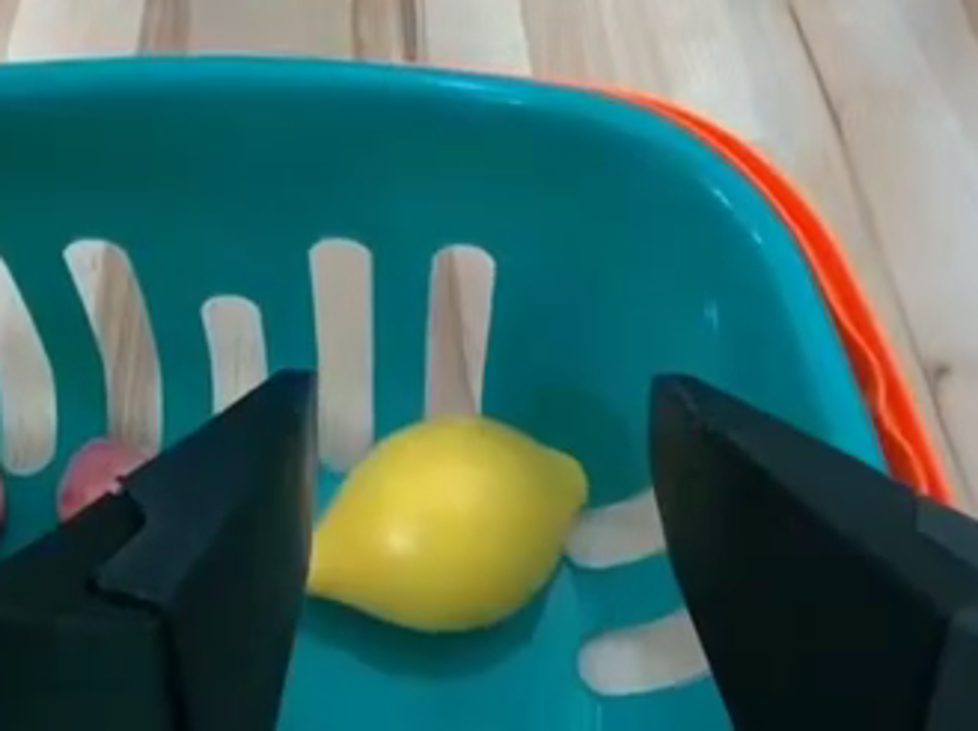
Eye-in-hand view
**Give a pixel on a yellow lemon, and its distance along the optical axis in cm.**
(444, 524), 18.7 cm

